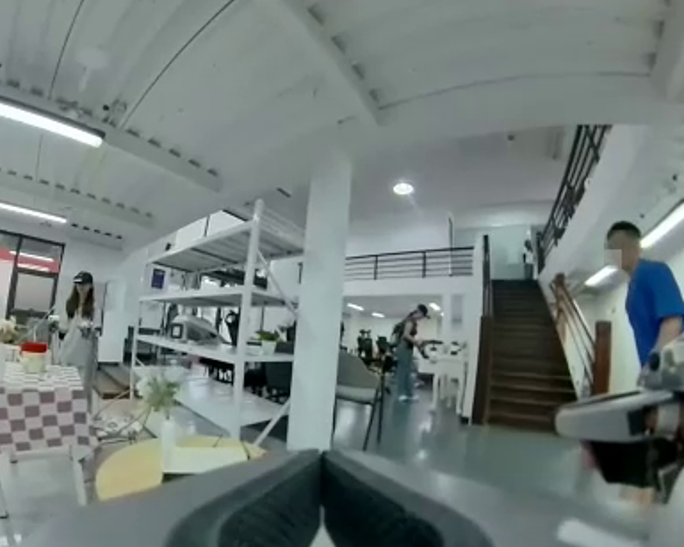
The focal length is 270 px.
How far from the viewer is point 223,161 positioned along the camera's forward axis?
2627mm

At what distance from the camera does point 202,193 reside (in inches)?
124.17

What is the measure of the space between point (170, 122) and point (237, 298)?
5.583ft

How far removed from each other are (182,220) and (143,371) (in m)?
2.160

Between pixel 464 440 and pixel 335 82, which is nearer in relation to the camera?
pixel 335 82

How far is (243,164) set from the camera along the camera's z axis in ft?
8.850

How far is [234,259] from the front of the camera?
8.023 feet

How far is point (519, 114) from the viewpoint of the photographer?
4.966 feet

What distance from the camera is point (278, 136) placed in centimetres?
230.8

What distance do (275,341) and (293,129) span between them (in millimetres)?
1795

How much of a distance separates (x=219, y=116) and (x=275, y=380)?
2.287 metres

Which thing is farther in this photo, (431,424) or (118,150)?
(431,424)

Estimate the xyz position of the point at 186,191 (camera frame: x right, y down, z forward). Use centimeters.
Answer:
(-200.5, -113.6, 317.5)

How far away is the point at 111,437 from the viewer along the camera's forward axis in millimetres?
1008

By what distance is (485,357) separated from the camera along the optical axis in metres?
2.895

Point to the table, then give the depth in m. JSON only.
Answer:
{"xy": [145, 467], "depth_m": 0.556}

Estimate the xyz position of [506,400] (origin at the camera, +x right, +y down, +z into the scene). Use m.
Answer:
(2.178, 1.557, 2.984)

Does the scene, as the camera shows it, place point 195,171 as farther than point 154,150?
Yes
